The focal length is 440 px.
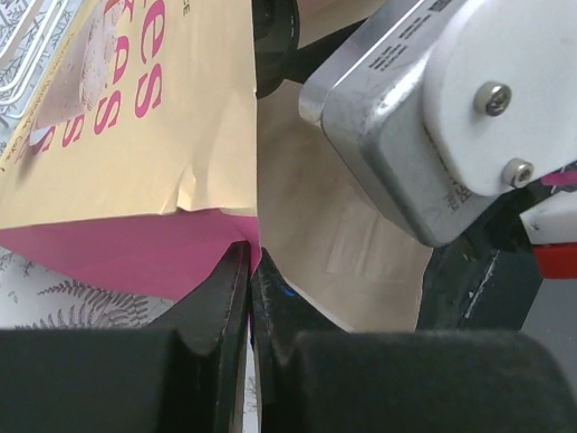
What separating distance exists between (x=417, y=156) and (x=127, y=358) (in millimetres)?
61

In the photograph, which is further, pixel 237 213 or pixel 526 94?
pixel 237 213

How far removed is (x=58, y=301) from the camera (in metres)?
0.33

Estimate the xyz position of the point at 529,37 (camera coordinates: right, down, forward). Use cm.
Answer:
(3.8, -2.8, 7.1)

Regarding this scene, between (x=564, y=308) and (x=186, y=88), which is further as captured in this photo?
(x=564, y=308)

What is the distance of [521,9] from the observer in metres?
0.07

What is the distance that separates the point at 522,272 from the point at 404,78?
45.8 centimetres

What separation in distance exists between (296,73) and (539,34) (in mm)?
167

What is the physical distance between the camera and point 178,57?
0.14 meters

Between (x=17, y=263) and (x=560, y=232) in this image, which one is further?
(x=17, y=263)

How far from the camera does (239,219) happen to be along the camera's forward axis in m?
0.12

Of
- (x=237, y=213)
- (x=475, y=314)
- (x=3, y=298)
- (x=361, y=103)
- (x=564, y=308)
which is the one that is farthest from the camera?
(x=564, y=308)

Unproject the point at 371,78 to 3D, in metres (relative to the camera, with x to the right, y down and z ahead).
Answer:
(0.014, -0.024, 0.076)

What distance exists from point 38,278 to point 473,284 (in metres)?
0.40

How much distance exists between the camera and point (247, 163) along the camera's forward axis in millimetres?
110

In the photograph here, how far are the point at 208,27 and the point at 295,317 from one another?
3.58 inches

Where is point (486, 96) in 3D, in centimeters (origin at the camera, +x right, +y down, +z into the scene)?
(3.1, -1.9, 7.0)

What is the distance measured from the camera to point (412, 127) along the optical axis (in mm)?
74

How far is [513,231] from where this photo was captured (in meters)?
0.09

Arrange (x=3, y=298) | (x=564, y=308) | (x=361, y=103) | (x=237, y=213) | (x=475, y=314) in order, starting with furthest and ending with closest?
(x=564, y=308) → (x=475, y=314) → (x=3, y=298) → (x=237, y=213) → (x=361, y=103)

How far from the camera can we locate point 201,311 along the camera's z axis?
0.09 m

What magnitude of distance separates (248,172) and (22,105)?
1.121ft

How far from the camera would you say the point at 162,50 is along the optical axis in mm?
145
